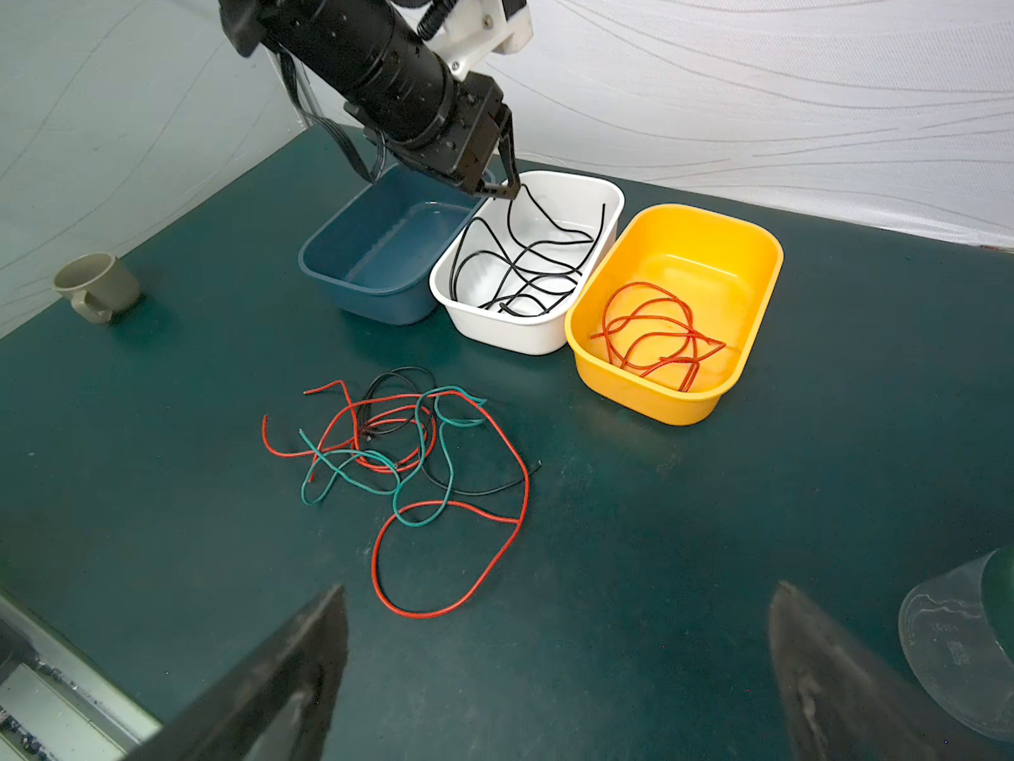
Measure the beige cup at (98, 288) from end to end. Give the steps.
Actual size ≈ 8.1 cm
Opposite edges: (73, 260), (119, 311)
Size in the image = sqrt((119 - 73)^2 + (311 - 260)^2) = 69 px
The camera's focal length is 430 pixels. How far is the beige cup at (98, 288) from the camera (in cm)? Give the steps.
Distance = focal length * actual size / size in the image = 430 * 8.1 / 69 = 50.5 cm
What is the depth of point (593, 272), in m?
0.44
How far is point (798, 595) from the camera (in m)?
0.09
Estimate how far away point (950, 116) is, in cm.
47.7
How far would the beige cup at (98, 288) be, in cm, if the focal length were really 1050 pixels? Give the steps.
Distance = focal length * actual size / size in the image = 1050 * 8.1 / 69 = 123.3 cm
